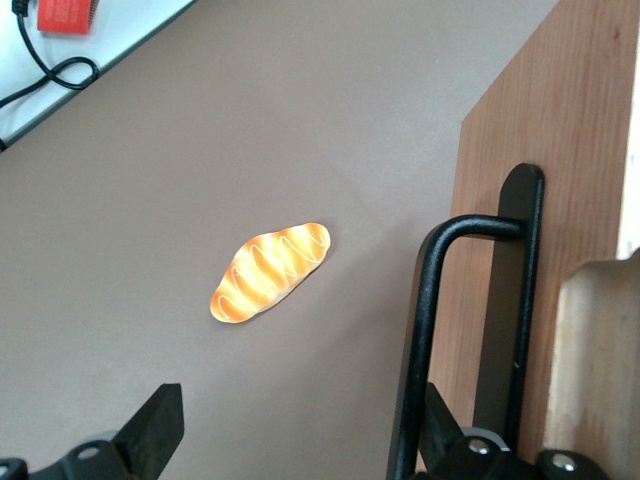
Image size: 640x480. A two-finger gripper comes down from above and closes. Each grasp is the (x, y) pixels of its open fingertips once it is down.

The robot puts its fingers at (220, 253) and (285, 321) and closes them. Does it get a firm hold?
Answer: Yes

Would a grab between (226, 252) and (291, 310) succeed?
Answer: Yes

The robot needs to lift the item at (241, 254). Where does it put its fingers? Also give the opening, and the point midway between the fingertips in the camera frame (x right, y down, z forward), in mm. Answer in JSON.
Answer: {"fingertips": [[241, 238], [298, 300]], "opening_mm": 80, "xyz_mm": [-50, 22, 366]}

